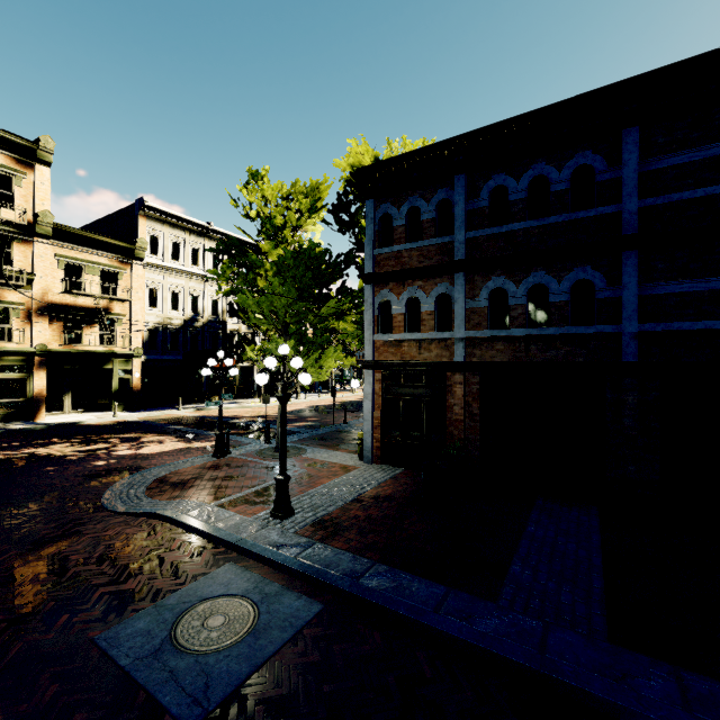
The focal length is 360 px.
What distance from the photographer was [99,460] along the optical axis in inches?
492

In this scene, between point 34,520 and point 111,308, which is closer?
point 34,520

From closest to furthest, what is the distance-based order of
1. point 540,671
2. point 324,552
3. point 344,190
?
1. point 540,671
2. point 324,552
3. point 344,190

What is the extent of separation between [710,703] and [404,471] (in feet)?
25.6

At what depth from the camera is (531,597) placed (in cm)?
509

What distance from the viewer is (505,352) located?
970 centimetres

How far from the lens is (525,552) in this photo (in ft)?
20.7

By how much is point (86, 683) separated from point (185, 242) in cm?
2871

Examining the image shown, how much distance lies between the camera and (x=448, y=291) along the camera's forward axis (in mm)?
10555

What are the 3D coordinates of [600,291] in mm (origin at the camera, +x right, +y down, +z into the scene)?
(5723, -1622, 8578)

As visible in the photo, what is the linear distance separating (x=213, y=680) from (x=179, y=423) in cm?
1827

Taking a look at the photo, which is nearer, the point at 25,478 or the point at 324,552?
the point at 324,552

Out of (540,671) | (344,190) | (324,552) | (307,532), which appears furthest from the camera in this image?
(344,190)

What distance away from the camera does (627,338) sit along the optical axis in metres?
8.17

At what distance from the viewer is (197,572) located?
5.90 m

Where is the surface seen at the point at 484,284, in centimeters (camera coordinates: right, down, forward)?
(346, -212, 1003)

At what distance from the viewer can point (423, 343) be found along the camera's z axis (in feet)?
36.0

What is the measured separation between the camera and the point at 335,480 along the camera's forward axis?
10.1 meters

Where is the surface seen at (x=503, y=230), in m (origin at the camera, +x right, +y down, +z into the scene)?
(3.86, -3.50, 9.70)

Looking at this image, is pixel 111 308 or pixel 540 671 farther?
pixel 111 308

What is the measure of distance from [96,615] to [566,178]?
41.0ft

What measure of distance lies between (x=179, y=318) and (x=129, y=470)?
18.2m

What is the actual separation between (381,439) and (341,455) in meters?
1.97
